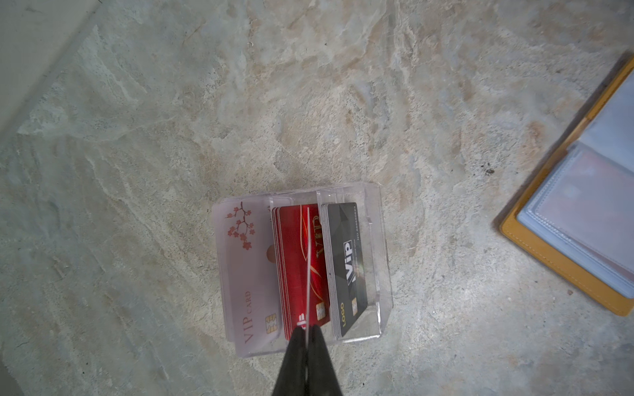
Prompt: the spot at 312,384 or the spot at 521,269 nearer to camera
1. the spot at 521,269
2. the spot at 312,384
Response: 2

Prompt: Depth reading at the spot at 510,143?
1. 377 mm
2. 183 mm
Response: 2

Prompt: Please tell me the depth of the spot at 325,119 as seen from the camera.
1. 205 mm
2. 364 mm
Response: 1

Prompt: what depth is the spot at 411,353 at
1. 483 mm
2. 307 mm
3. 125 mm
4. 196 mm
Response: 4

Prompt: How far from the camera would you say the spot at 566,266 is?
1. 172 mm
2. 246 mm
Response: 1

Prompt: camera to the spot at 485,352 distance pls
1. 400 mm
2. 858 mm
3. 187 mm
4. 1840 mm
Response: 3

